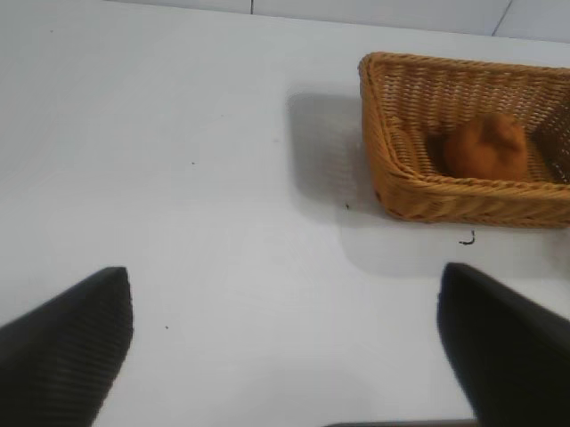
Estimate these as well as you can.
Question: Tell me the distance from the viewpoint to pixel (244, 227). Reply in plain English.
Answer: Somewhere near 0.448 m.

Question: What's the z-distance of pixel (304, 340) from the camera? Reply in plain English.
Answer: Somewhere near 0.392 m.

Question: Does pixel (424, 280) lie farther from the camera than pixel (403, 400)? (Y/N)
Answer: Y.

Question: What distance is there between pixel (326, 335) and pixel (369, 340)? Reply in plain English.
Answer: Around 0.038 m, point to point.

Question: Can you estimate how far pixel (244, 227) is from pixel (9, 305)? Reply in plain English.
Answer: About 0.207 m apart.

